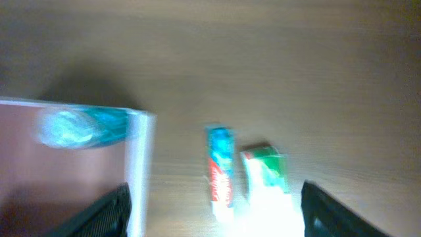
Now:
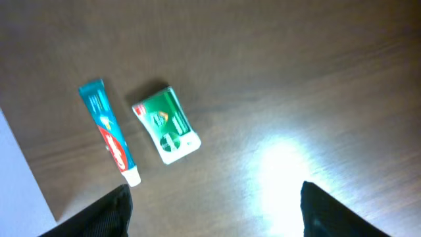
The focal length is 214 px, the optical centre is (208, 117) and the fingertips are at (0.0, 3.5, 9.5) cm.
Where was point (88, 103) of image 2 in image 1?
[208, 137]
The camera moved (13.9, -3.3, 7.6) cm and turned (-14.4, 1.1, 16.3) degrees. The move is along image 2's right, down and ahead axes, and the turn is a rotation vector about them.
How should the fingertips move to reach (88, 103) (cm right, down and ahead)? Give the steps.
Same point in image 1: (208, 137)
Lens distortion: small
Corrected for the turn = (208, 137) rotated by (14.4, -1.1, -16.3) degrees = (202, 83)
Shift in x = 202 - 88 = 114 px
Pixels from centre = 202 - 208 = -6 px
Depth = (focal length * move right - pixels from centre * move ahead) / shift = (214 * 13.9 - (-6) * 7.6) / 114 = (2974.6 - (-45.6)) / 114 = 3020.2 / 114 = 26.5 cm
Right of the camera ~ -15.0 cm
Down from the camera ~ -1.8 cm
From the fingertips = (right, down, depth) - fingertips = (-15.0, -1.8, 26.5) - (0.0, 3.5, 9.5) = (-15.0, -5.3, 17.0) cm
Would the fingertips close on that exact spot? no
